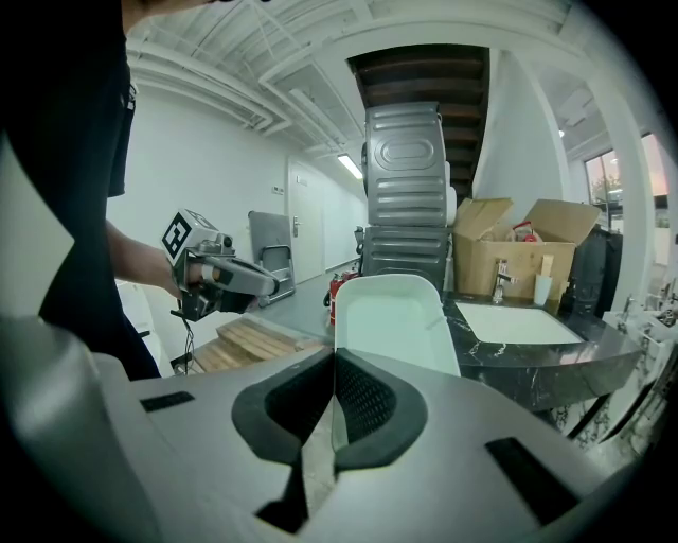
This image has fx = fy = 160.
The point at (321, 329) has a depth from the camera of 1.4m.
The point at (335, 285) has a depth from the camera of 1.4m.
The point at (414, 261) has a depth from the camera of 0.9m.
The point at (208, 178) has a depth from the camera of 1.2m.
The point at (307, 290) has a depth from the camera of 2.4m.
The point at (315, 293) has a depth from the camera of 2.3m.
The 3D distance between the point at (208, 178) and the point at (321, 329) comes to 1.9m.
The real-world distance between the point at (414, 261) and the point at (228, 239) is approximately 0.9m.
